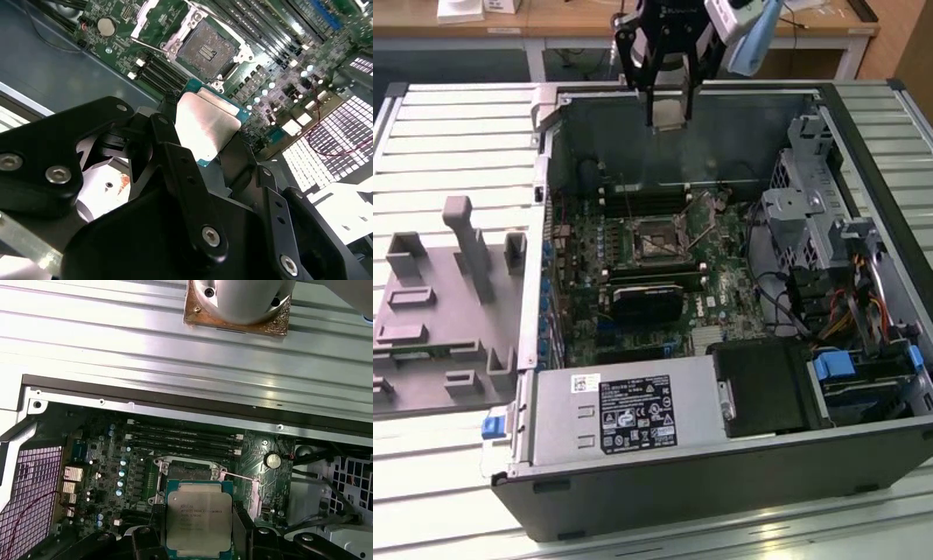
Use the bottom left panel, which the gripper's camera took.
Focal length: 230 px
Q: I'm wondering how far the surface at x=184, y=360 is from the cpu at x=198, y=519. Answer in inches. Answer in a sentence.
A: From the cpu at x=198, y=519 to the surface at x=184, y=360 it is 10.1 inches.
Q: distance from the surface at x=324, y=401 to the surface at x=73, y=444? Answer in inches. Answer in a sentence.
A: The distance from the surface at x=324, y=401 to the surface at x=73, y=444 is 14.6 inches.
Q: How far is the surface at x=333, y=421 to the surface at x=121, y=311? Answer in inches. Answer in a sentence.
A: In the real scene, the surface at x=333, y=421 and the surface at x=121, y=311 are separated by 12.8 inches, point to point.
Q: Please give distance of the surface at x=148, y=370 from the surface at x=337, y=435. Answer in inches. Answer in a sentence.
A: The surface at x=148, y=370 and the surface at x=337, y=435 are 10.3 inches apart.
Q: which one closer to camera, the surface at x=337, y=435 or the cpu at x=198, y=519? Answer in a sentence.
A: In the comparison between the surface at x=337, y=435 and the cpu at x=198, y=519, the closer to the camera is the cpu at x=198, y=519.
Q: is the surface at x=333, y=421 more distant from the lens than the surface at x=184, y=360
A: No.
Q: Please tell me the depth of the surface at x=73, y=444 as seen from the camera. Answer in inches. Answer in a sentence.
A: The surface at x=73, y=444 has a depth from the camera of 12.3 inches.
